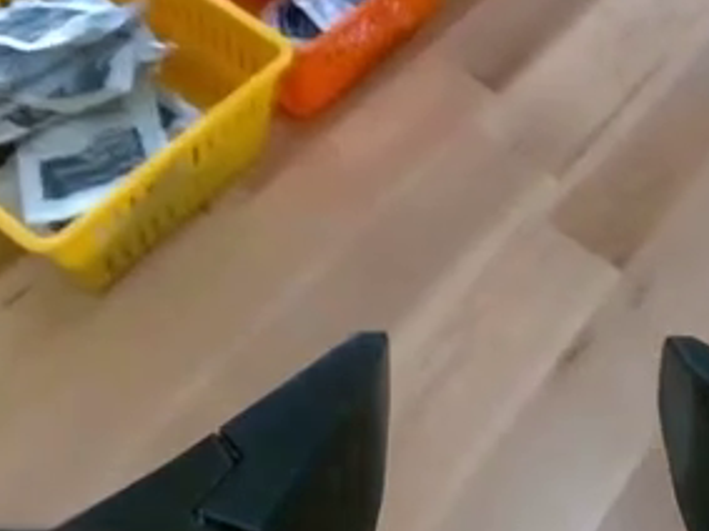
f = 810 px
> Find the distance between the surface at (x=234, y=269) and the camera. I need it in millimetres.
About 316 mm from the camera.
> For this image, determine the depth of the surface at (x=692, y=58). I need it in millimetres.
Approximately 375 mm.
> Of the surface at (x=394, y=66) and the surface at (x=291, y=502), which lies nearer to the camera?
It looks like the surface at (x=291, y=502) is nearer.
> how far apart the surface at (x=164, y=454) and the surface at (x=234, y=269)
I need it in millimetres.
Approximately 73 mm.
